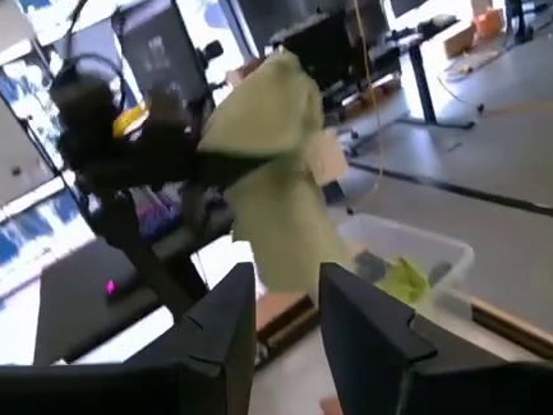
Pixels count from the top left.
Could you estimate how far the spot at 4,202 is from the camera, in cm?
275 centimetres.
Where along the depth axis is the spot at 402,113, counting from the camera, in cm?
390 centimetres.
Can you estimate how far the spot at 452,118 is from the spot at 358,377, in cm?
366 centimetres.
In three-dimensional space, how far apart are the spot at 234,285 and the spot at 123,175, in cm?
37 centimetres.
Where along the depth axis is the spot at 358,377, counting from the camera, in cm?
8 centimetres.
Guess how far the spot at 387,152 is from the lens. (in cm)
334 centimetres.
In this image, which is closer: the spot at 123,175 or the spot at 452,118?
The spot at 123,175.
